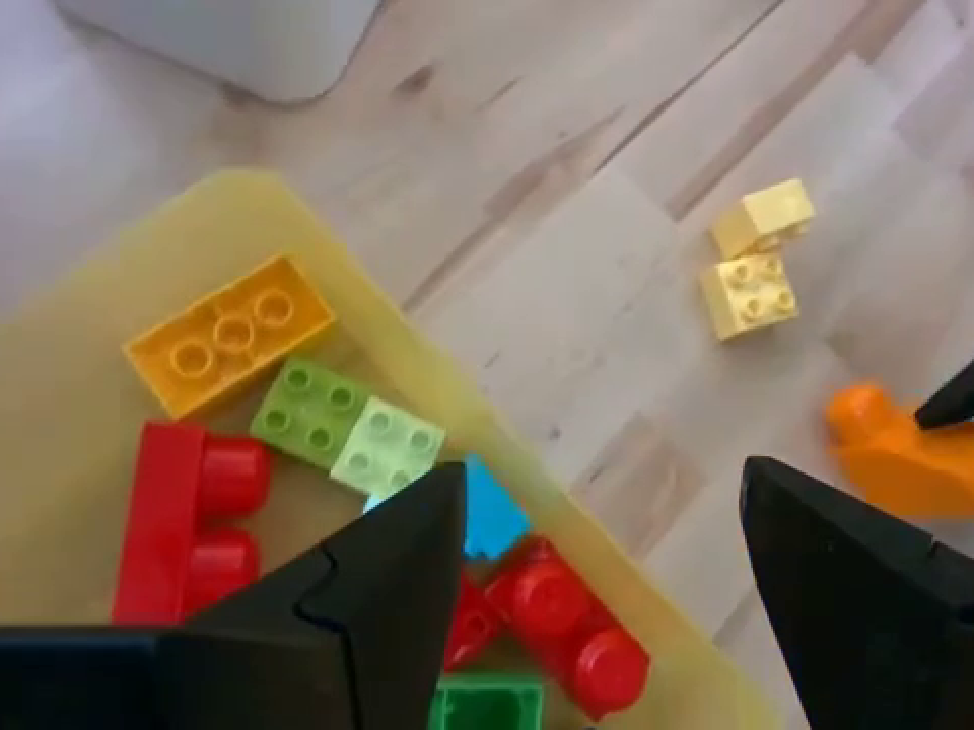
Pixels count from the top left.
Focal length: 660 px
- From the camera's view, which of right or left makes the statement 'the yellow brick at pixel (766,222) lies to the ___ of the green block at pixel (313,402)' true?
- Right
- Spin the picture a full turn in its own plane. Which side of the red block at pixel (187,564) is the orange block at pixel (954,469) on then, right or left?
- Right
- In the camera view, does sliding the yellow brick at pixel (766,222) away from the orange block at pixel (954,469) mean moving it left or right?
- Left
- Relative to the green block at pixel (313,402), is steering to the left a move toward or away from it?
- Toward
- Is the pixel column number of the red block at pixel (187,564) higher than that of the image's centre column?
- No
